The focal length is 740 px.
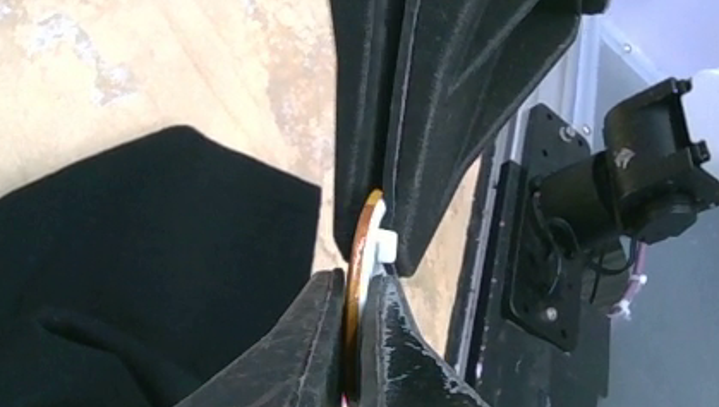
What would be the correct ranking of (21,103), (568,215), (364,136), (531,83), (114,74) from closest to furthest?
1. (364,136)
2. (531,83)
3. (21,103)
4. (114,74)
5. (568,215)

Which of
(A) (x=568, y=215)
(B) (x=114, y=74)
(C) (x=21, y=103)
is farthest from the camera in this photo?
(A) (x=568, y=215)

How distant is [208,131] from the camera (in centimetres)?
41.0

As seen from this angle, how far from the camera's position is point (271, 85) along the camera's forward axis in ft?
1.474

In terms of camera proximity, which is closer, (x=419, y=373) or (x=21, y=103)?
(x=419, y=373)

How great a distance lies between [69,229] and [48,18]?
114 mm

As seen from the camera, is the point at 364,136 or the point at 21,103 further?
the point at 21,103

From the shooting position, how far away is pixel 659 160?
1.507ft

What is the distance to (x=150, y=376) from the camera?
0.273 m

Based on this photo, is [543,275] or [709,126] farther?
[543,275]

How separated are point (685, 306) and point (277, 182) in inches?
16.54

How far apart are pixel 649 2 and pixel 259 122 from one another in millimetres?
486

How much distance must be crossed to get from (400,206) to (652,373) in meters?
0.512

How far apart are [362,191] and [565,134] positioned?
50.1 centimetres

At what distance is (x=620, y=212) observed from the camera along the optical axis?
1.609 feet

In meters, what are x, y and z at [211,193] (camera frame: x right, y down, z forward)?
(-0.077, -0.006, 0.392)

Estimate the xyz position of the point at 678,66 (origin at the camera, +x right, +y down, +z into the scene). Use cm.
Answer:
(34.7, -14.9, 78.0)

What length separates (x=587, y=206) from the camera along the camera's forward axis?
1.700 ft

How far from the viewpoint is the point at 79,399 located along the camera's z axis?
23.9 centimetres

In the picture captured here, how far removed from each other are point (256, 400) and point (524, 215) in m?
0.478

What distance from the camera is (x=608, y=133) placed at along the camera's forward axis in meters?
0.497

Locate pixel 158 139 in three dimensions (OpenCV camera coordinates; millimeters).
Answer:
(-102, -33, 381)

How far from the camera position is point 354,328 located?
0.116 meters
